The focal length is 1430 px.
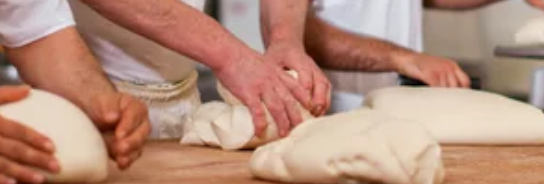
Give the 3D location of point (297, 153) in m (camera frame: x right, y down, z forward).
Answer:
(0.03, 0.07, 1.63)

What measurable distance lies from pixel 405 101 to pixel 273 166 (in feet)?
2.67

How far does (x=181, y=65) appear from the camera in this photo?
8.68ft

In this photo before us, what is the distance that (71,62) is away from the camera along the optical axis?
6.72ft

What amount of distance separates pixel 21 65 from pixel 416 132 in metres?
0.70

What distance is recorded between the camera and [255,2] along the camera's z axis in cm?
617

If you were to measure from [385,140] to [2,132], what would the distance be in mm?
423

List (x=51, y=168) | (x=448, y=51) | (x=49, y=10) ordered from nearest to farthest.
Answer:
(x=51, y=168)
(x=49, y=10)
(x=448, y=51)

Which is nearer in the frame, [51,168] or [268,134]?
[51,168]

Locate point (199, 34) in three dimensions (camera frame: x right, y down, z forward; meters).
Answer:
(-0.11, -0.09, 2.20)

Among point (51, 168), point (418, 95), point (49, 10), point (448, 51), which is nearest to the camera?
point (51, 168)

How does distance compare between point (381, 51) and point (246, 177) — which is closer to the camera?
point (246, 177)

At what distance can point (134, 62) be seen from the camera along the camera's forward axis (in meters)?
2.59

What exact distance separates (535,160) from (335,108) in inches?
34.6

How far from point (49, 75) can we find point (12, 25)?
0.31 ft

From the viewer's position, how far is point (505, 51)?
127 inches

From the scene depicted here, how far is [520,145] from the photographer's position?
234 cm

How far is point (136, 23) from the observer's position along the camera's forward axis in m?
2.23

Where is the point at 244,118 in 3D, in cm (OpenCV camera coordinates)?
(-4, 4, 214)

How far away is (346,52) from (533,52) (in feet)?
1.38

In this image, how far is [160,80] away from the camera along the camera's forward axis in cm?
262

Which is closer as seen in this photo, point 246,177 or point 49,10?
point 246,177

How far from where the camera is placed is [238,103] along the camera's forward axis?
229 cm
